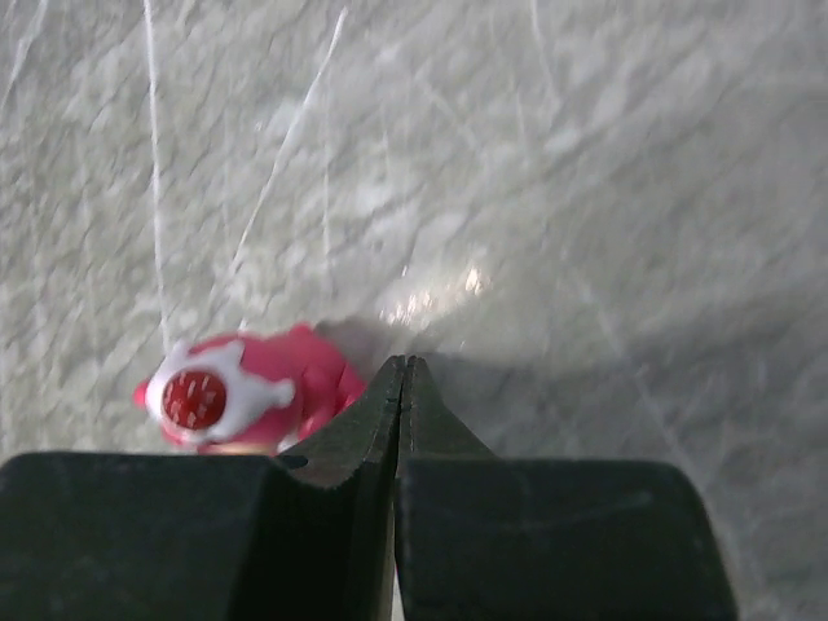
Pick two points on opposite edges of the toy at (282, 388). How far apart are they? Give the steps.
True span ≈ 5.7 cm
Edges: (145, 408), (359, 378)
Span in pixels = sqrt((359 - 145)^2 + (408 - 378)^2) = 216 px
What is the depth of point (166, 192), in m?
0.188
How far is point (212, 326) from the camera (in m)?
0.182
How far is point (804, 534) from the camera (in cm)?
11.7
